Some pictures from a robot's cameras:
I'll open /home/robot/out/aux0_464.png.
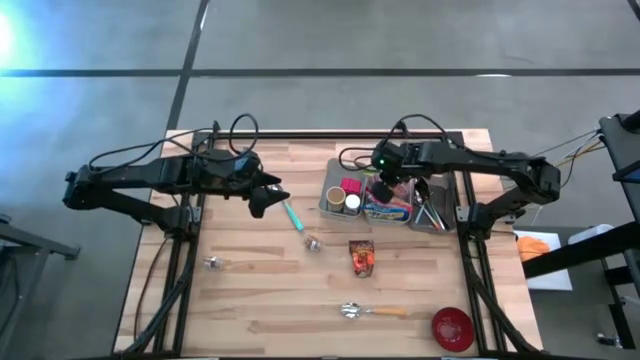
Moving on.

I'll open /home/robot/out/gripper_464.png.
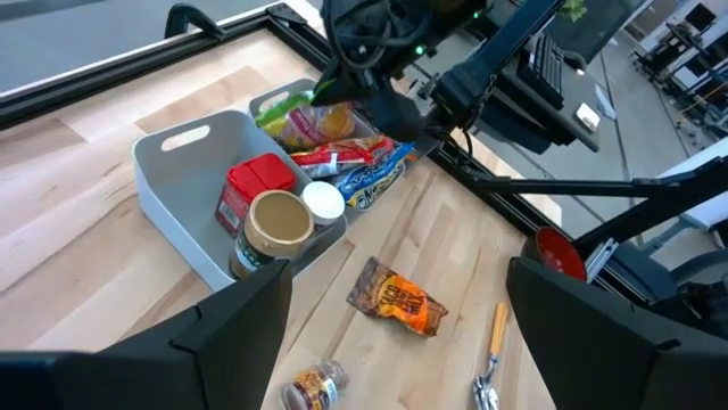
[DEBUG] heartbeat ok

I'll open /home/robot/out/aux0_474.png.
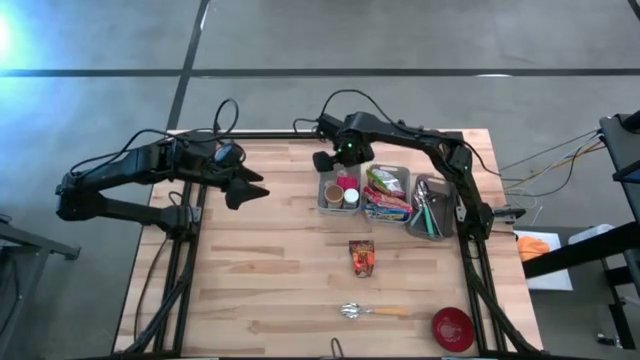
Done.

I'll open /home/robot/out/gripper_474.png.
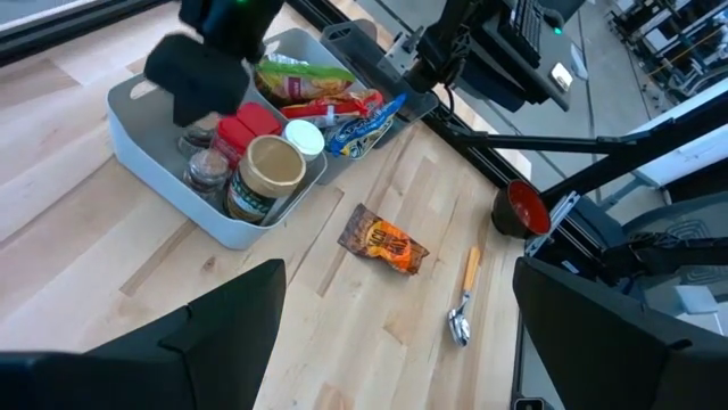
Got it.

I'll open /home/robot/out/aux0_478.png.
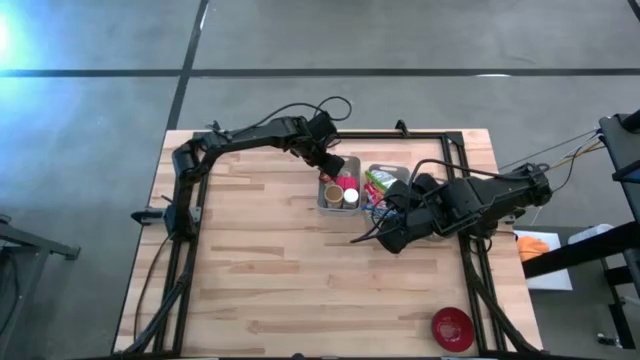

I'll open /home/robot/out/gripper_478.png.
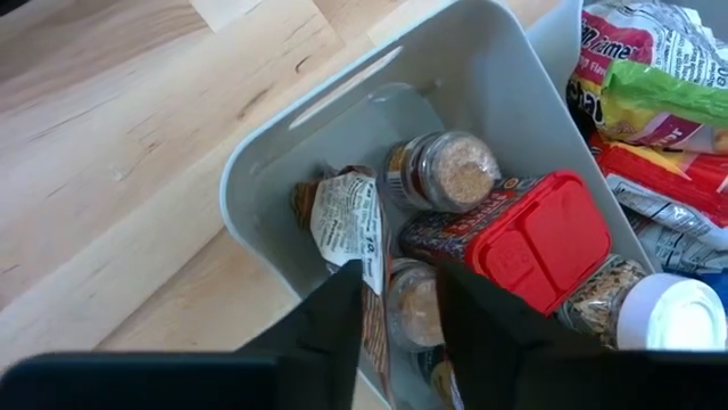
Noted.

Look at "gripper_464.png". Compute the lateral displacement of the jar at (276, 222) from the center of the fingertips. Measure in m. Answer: Left: 0.09 m
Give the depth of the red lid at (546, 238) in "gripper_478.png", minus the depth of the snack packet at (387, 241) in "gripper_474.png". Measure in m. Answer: -0.37 m
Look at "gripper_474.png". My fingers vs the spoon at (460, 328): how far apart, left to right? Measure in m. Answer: Right: 0.12 m
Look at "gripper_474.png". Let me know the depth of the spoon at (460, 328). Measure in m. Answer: 0.52 m
